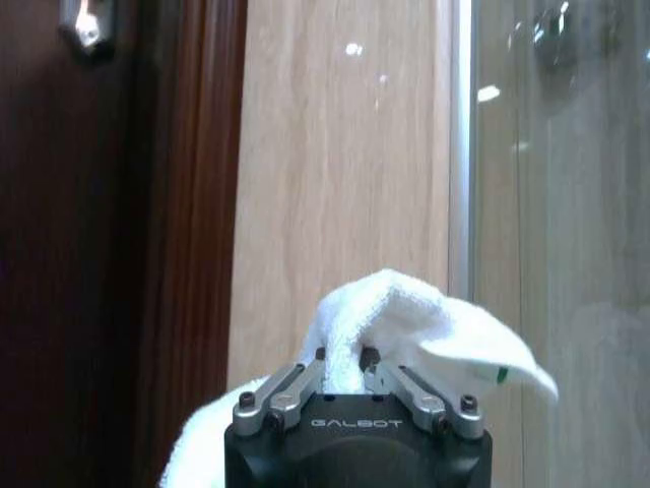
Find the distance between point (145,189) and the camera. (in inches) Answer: Approx. 12.4 inches
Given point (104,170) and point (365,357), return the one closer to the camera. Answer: Point (365,357)
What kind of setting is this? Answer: It looks like an indoor space with wood panelling and a glass panel.
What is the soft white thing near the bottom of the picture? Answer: A white towel
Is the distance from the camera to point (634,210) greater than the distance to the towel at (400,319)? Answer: Yes
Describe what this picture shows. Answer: A black and silver robot gripper holds a white cloth in front of a light wood panel, with dark reddish-brown wood on the left and a shiny glass surface on the right.
